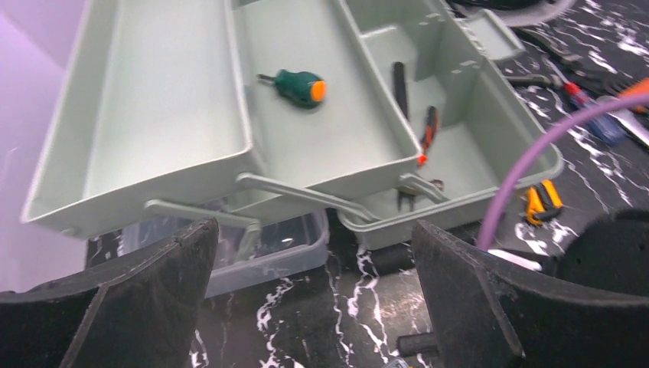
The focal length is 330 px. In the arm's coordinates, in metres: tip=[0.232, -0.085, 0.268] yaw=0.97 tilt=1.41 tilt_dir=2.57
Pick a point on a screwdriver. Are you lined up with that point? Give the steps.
Screwdriver: pixel (301, 86)
Where the gripper would land if lowered vertically: (357, 319)
Error right in the picture ≈ -0.035 m
Error up in the picture ≈ 0.210 m
Picture right, in the arm's axes = (cos(yaw), sin(yaw)) = (cos(0.97), sin(0.97)) = (0.565, 0.825)
Picture up, in the arm's axes = (-sin(yaw), cos(yaw)) = (-0.825, 0.565)
Move = error right × picture right + error up × picture up = -0.035 × (0.565, 0.825) + 0.210 × (-0.825, 0.565) = (-0.193, 0.090) m
Target = tip + move = (0.232, -0.085) + (-0.193, 0.090) = (0.039, 0.005) m
Length of the move = √((-0.193)² + 0.090²) = 0.213 m
Lined up (within 0.02 m)? 0.213 ≥ 0.02, so no
